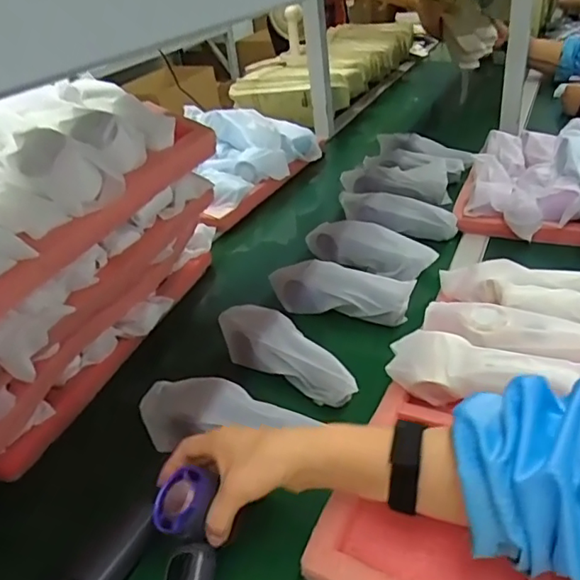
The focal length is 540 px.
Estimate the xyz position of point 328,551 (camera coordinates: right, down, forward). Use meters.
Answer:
(0.030, 0.200, 0.408)

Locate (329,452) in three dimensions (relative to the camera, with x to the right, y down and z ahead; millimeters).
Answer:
(30, 122, 400)

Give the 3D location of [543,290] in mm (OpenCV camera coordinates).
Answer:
(287, 0, 582)

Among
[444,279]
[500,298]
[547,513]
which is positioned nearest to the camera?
[547,513]

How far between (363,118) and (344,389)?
3.770 feet

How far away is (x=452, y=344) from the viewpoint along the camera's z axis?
510 millimetres

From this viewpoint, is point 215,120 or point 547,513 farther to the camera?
point 215,120

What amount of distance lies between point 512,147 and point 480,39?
72.8cm

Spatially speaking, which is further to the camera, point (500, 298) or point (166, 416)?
point (500, 298)

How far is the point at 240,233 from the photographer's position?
101.9cm

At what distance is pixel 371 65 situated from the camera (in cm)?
157.0

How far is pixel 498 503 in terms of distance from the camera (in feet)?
1.11

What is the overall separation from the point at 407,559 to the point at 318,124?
1.13m

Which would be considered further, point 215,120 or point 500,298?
point 215,120

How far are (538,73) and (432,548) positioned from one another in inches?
64.79

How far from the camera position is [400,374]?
0.52 meters

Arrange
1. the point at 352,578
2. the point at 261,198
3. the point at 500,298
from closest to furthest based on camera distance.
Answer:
the point at 352,578, the point at 500,298, the point at 261,198

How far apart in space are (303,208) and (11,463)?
0.77 metres

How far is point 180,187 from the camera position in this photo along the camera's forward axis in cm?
66.9

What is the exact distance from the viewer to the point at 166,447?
1.776 feet

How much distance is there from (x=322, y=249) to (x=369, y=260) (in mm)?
80

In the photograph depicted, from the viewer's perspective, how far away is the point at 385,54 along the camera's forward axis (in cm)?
162.1

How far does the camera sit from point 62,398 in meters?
0.63
